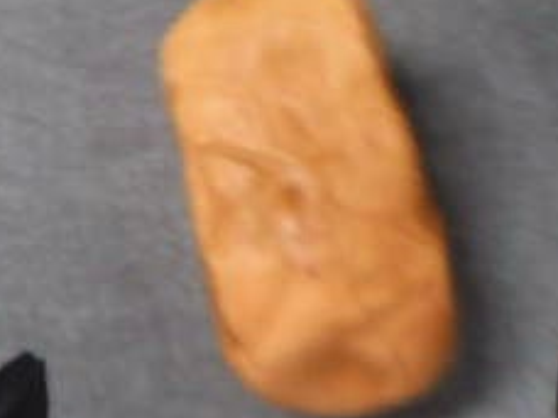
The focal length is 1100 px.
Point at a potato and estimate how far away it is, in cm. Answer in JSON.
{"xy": [309, 191], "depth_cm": 20.7}
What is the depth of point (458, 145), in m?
0.26
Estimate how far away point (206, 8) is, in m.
0.23
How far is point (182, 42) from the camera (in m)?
0.22
